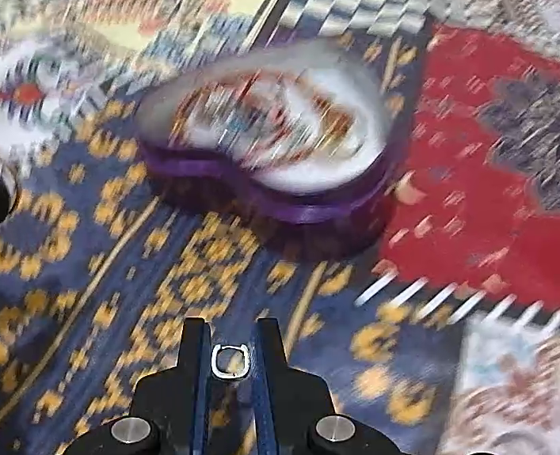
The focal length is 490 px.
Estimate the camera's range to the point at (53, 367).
The camera is 14.1 centimeters from the point at (53, 367).
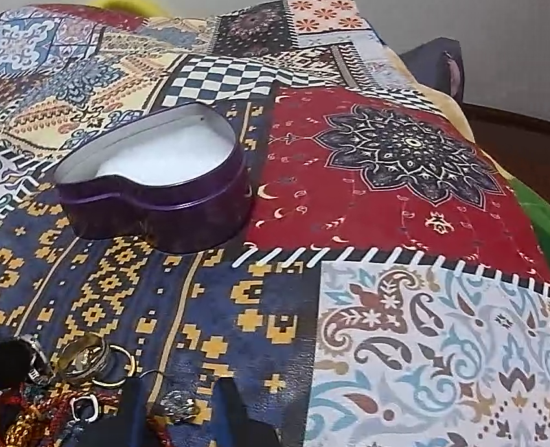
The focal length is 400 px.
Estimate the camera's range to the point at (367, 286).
The camera is 14.6 centimeters from the point at (367, 286).
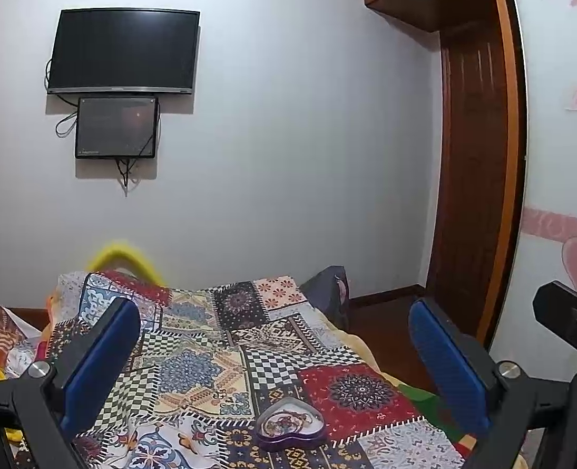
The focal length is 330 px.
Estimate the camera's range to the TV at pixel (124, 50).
The camera is 117.7 centimeters from the TV at pixel (124, 50).
